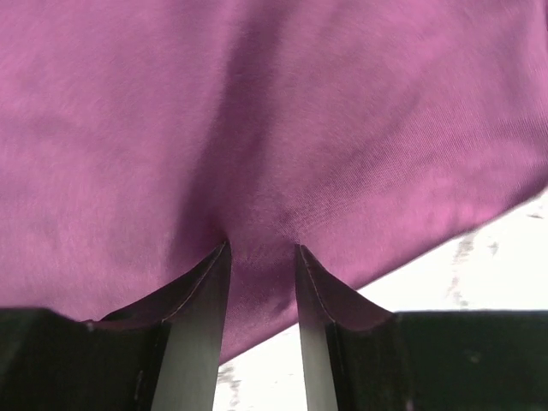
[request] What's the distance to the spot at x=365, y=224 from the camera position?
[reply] 153 mm
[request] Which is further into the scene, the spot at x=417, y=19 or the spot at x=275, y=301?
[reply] The spot at x=275, y=301
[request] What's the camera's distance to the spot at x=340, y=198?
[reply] 146 mm
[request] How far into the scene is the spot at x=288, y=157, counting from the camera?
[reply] 135 mm
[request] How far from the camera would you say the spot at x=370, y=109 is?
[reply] 132 mm
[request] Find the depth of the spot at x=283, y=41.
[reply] 115 mm
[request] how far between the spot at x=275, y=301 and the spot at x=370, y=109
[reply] 100 mm
